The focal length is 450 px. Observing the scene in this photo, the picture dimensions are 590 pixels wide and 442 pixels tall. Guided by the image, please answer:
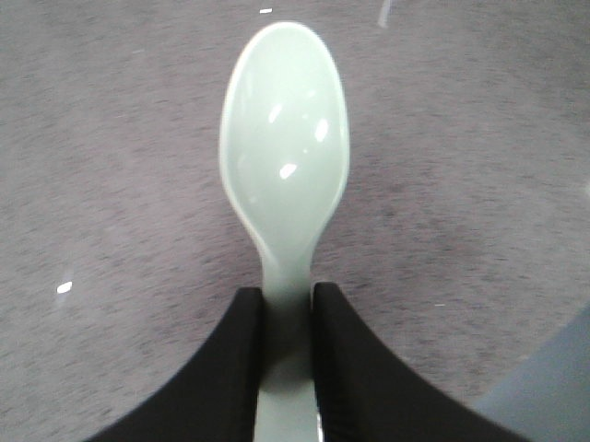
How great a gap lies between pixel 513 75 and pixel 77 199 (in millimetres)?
375

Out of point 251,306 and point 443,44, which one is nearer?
point 251,306

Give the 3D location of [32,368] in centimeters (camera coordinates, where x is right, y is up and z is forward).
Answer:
(-17.2, -11.6, 31.4)

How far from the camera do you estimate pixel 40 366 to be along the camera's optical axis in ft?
1.032

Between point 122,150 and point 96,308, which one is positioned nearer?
point 96,308

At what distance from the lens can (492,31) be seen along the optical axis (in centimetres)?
40.9

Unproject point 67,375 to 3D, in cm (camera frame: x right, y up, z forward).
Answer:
(-14.8, -12.0, 31.4)

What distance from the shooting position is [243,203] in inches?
5.05

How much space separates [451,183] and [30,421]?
1.135 feet

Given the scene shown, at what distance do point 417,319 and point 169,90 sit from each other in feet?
0.880

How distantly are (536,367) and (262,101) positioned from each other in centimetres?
30.3

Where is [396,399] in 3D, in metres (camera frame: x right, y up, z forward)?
(0.017, -0.030, 0.069)

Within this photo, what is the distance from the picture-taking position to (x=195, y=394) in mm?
71

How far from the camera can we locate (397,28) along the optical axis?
1.343 feet

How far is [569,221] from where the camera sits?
35.6 centimetres

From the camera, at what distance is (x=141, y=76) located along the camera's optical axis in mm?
388

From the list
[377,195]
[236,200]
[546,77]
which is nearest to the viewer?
[236,200]

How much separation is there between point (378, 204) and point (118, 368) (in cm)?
22.3

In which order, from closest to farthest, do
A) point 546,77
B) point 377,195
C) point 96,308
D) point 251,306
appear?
point 251,306, point 96,308, point 377,195, point 546,77

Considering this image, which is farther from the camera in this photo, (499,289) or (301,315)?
(499,289)

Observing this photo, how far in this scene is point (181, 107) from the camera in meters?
0.380

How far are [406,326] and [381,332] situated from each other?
0.019 m

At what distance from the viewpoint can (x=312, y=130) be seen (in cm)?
13.2
